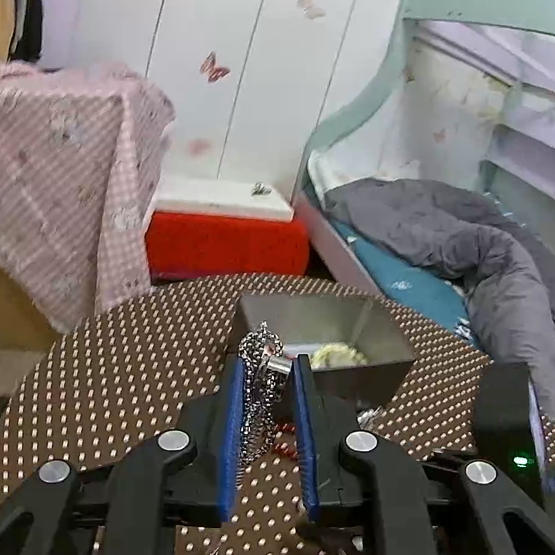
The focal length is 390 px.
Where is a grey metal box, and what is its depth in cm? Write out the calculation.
Pixel: (305, 320)
Endpoints: (240, 296), (407, 372)
Size in pixels = sqrt((407 - 240)**2 + (372 - 296)**2) = 183 px
Real size ~ 15.8 cm
Depth = focal length * real size / size in pixels = 390 * 15.8 / 183 = 33.7 cm
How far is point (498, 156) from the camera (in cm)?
191.7
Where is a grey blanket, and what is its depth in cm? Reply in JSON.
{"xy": [488, 249], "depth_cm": 111.1}
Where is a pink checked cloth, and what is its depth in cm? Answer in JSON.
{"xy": [56, 157], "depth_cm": 81.6}
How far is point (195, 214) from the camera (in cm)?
144.8
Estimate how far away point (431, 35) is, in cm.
151.9
